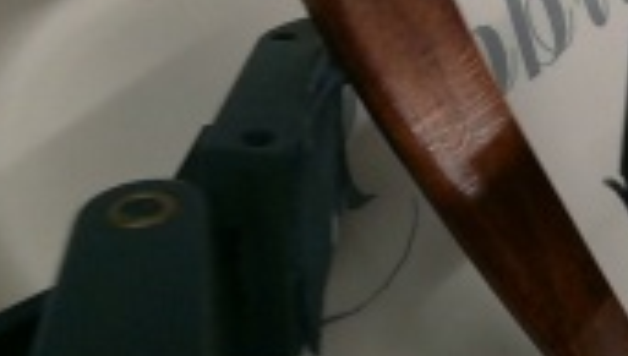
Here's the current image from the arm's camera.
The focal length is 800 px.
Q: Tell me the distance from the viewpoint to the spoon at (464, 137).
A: Depth: 8cm.
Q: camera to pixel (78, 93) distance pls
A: Approximately 12cm.
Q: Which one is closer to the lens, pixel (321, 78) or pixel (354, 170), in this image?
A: That would be pixel (321, 78).
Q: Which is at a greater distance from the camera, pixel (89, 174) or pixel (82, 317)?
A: The more distant is pixel (89, 174).
